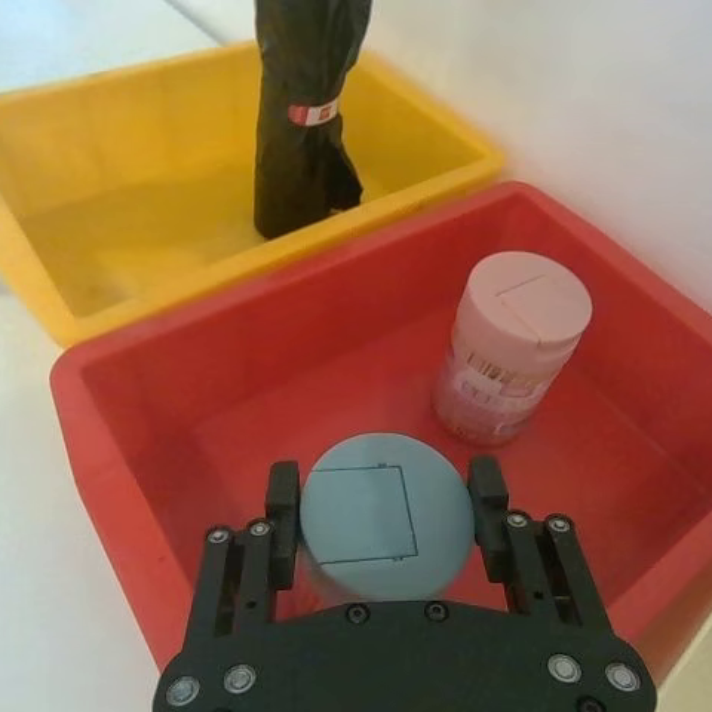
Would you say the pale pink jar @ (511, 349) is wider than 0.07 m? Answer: Nope
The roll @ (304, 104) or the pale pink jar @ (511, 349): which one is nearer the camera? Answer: Should be the pale pink jar.
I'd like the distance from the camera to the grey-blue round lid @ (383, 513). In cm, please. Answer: Somewhere near 16.2 cm.
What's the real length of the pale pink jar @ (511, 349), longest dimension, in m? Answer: close to 0.086 m
